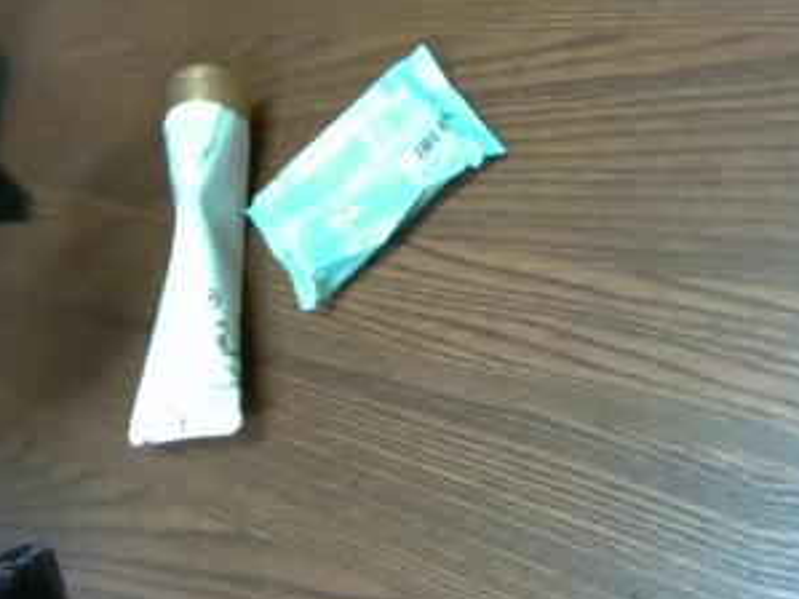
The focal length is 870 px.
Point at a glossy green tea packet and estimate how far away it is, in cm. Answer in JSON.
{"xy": [407, 137], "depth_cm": 44.2}
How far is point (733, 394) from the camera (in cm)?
34.1
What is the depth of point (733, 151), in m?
0.378
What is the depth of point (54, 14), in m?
0.698
